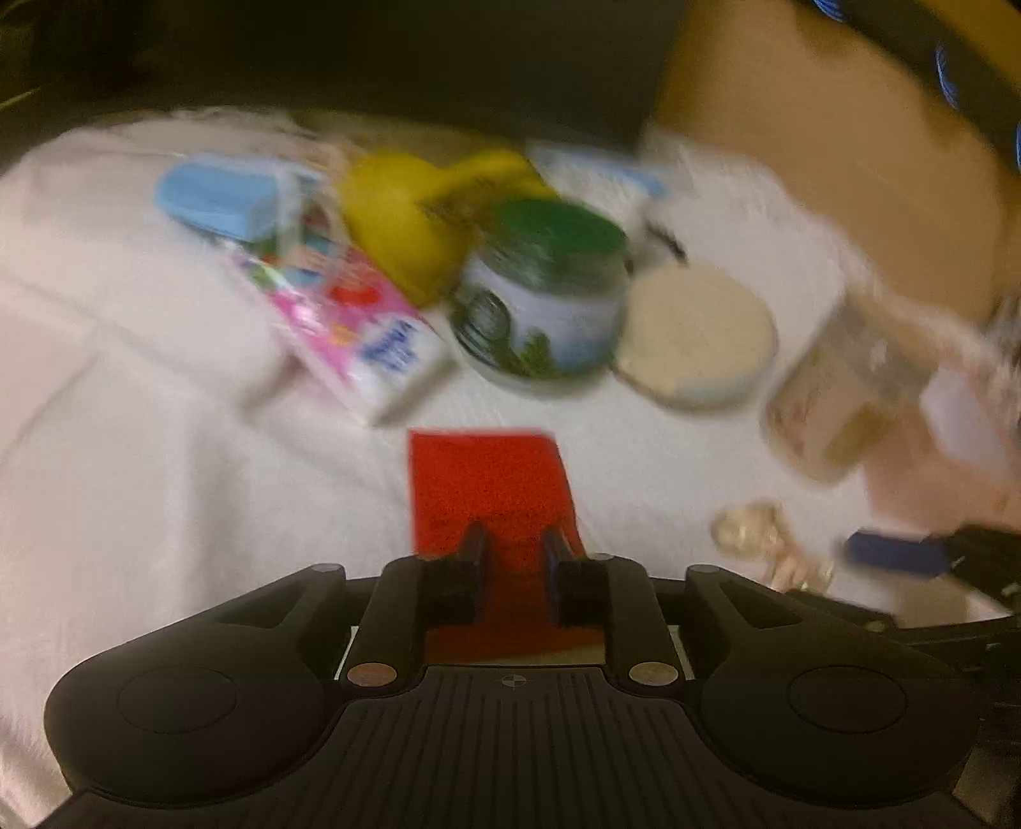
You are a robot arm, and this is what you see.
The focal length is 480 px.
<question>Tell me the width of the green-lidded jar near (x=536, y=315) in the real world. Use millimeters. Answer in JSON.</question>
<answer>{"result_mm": 77}</answer>
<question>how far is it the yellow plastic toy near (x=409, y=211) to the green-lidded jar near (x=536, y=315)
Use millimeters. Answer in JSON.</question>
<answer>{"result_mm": 85}</answer>
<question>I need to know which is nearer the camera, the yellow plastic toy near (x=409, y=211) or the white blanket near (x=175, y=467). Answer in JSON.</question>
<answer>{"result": "white blanket"}</answer>
